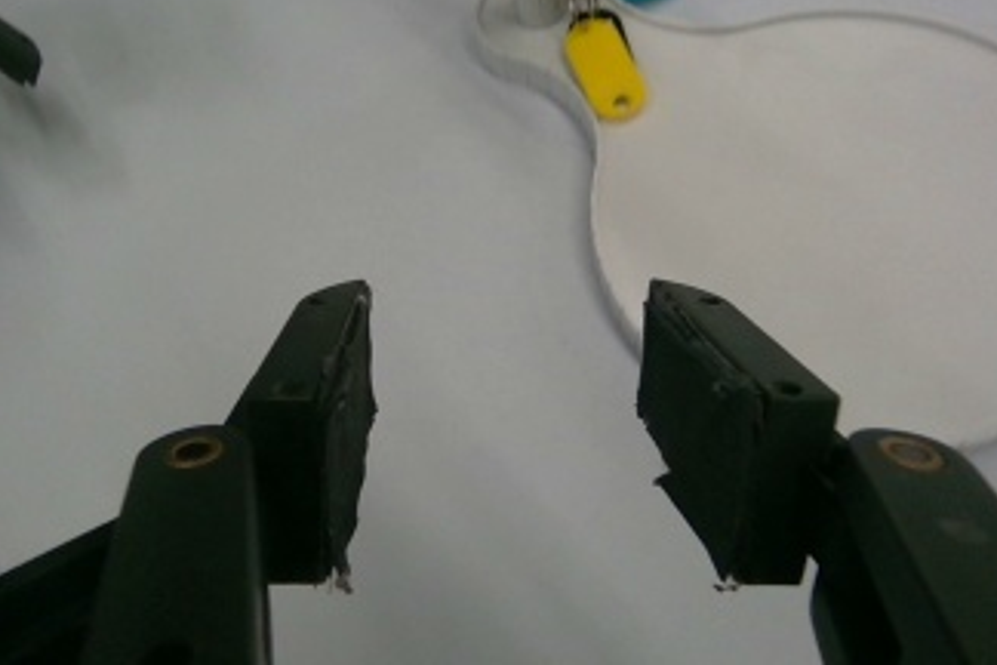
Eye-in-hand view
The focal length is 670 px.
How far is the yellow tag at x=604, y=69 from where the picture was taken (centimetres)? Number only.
27
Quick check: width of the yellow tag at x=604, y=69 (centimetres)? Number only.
2
